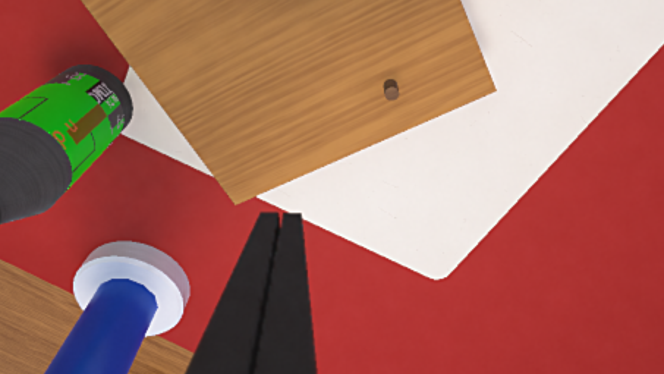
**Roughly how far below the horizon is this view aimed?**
roughly 56 deg

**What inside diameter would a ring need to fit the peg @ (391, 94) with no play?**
roughly 8 millimeters

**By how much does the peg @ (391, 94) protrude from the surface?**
roughly 12 millimeters

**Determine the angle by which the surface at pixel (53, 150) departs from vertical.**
roughly 0 deg

